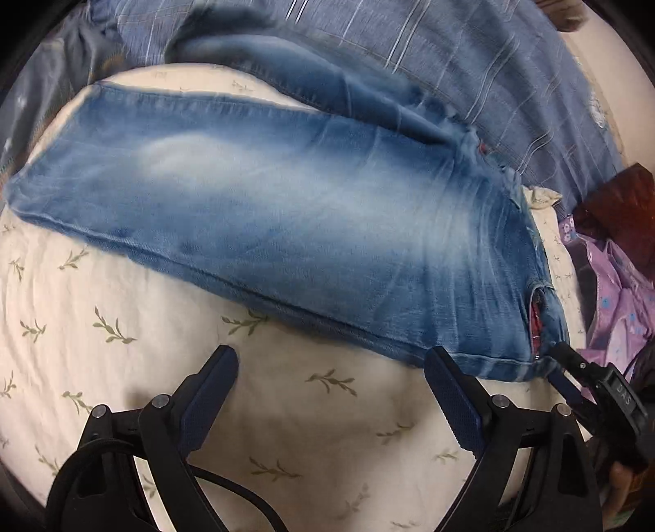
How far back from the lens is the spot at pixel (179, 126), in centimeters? Estimated at 18.3 centimeters.
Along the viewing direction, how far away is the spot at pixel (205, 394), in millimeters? Depth: 78 millimeters.
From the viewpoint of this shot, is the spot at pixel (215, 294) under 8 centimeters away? No
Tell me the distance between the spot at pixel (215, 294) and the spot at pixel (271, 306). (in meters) Best guess: 0.033 meters.
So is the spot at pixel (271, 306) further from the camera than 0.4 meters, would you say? No
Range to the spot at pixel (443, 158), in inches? It's roughly 11.6 inches from the lens.
